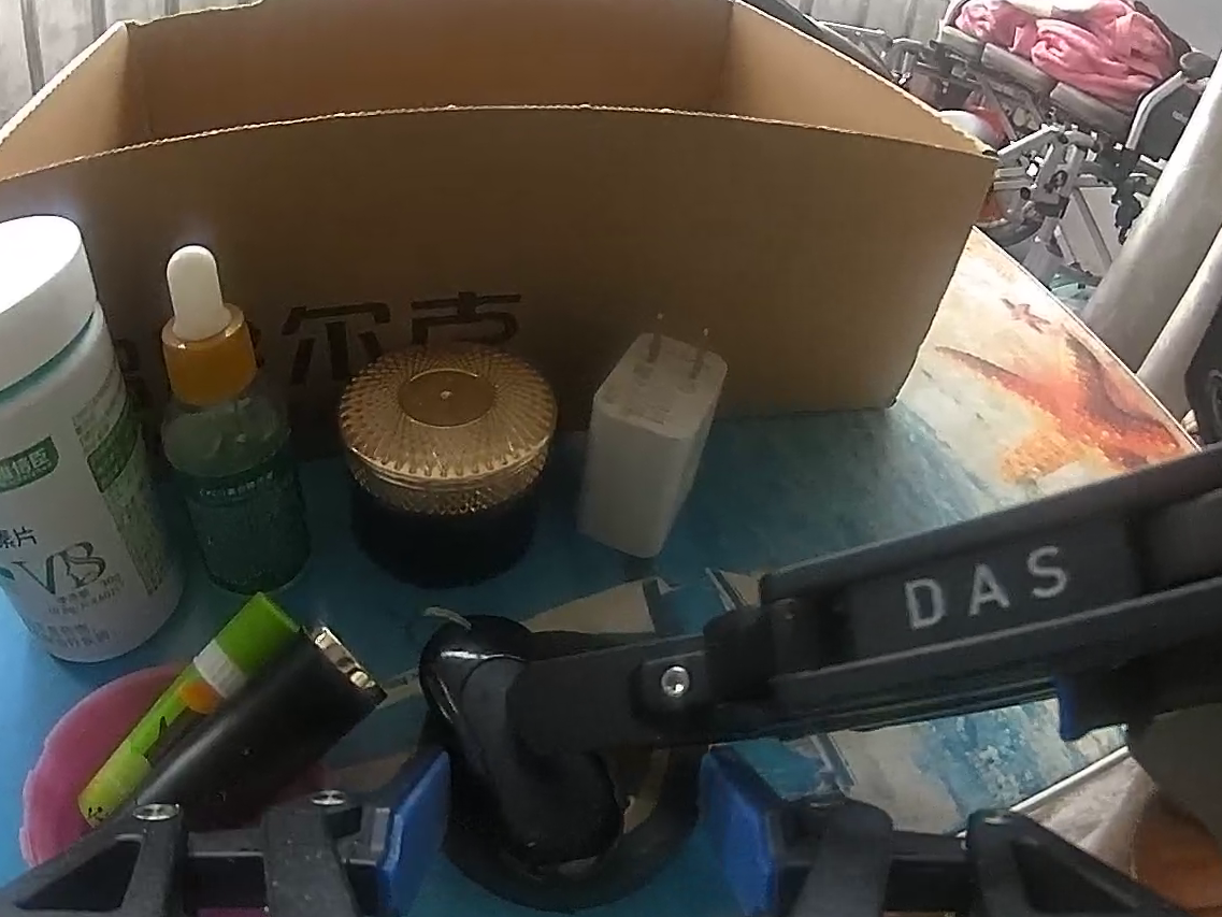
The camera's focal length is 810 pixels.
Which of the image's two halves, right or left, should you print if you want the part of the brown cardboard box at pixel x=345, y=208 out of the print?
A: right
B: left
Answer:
A: right
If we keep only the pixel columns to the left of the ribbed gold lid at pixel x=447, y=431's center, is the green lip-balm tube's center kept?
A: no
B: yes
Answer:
B: yes
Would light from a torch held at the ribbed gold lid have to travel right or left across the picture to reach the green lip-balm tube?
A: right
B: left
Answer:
B: left
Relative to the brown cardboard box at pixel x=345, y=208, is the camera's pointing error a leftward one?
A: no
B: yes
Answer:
A: no
